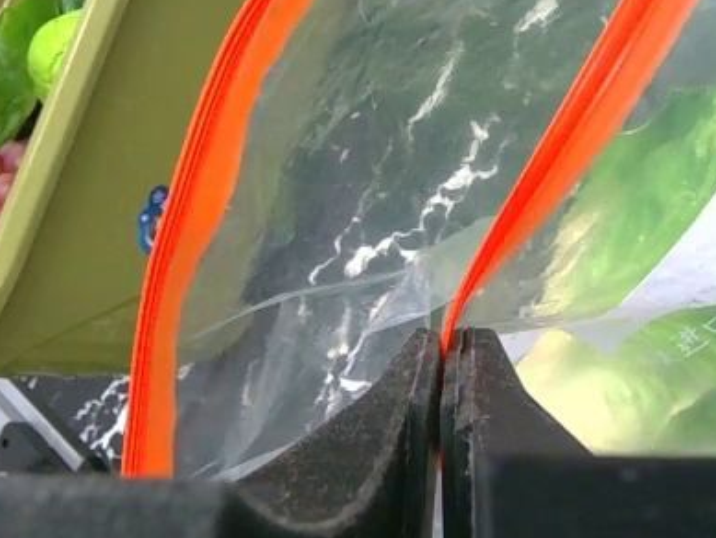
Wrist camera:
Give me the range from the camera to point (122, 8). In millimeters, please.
321
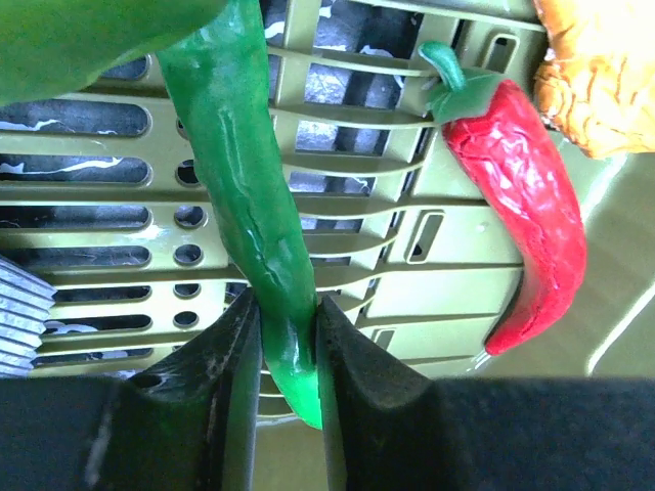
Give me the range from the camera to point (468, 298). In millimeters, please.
214
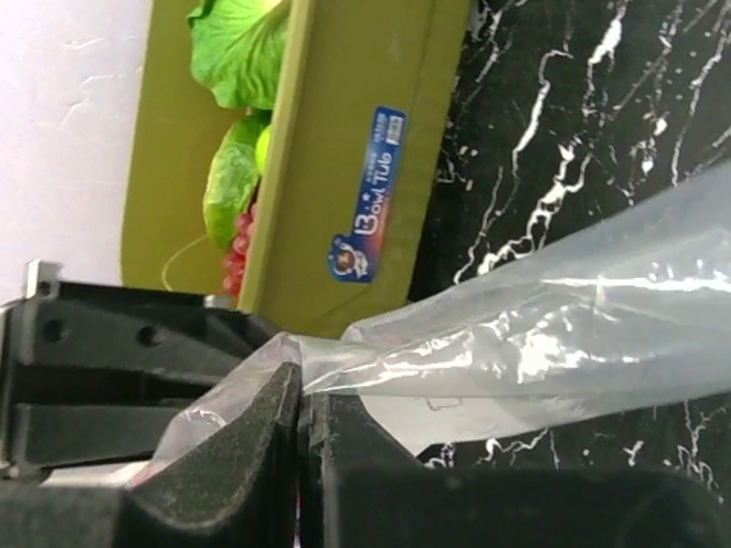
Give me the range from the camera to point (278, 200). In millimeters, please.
399
